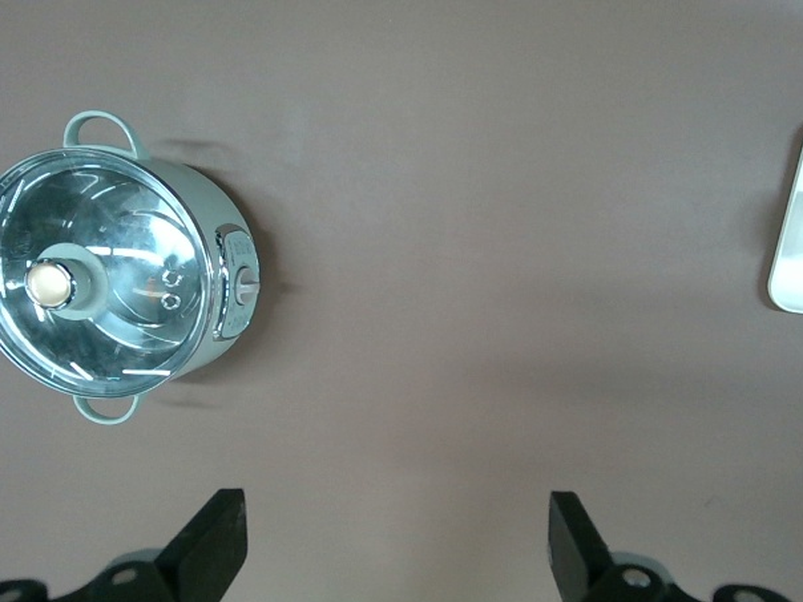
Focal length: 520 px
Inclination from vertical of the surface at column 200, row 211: 6 degrees
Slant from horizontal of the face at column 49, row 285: 7 degrees
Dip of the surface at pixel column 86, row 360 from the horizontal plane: 44 degrees
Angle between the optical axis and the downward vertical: 10 degrees
